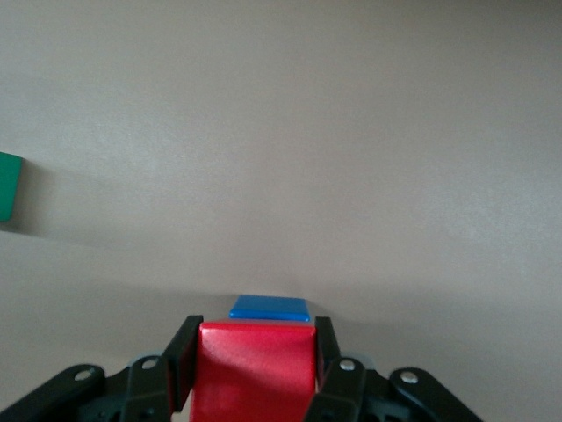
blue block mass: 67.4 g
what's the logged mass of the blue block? 67.4 g
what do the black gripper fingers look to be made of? black plastic with metal screws
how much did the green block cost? Can't tell the price of the green block from a photo.
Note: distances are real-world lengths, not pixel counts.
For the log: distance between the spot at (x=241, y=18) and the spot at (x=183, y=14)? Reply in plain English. I'd say 4cm.
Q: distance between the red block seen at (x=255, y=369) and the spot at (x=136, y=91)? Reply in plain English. 22cm
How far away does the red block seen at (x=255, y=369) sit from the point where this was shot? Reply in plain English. About 14cm.
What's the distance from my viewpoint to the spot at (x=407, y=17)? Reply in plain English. Somewhere near 26cm.
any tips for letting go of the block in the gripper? Lower it until it's resting on the surface, then open the fingers slowly so it doesn't drop or tip.
